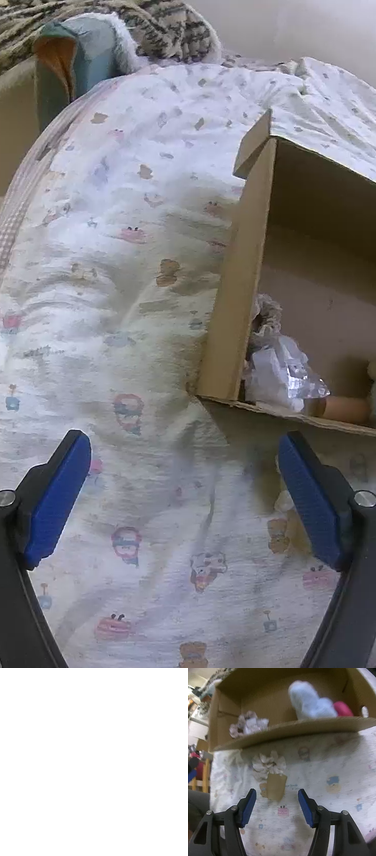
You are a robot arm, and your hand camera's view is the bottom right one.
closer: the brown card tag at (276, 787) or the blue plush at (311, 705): The blue plush
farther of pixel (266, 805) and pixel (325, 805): Pixel (266, 805)
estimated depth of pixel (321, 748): 0.139 m
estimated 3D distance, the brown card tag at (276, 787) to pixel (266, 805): 0.044 m
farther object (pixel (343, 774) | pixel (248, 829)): Pixel (248, 829)
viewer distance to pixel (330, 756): 0.128 m
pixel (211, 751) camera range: 0.132 m
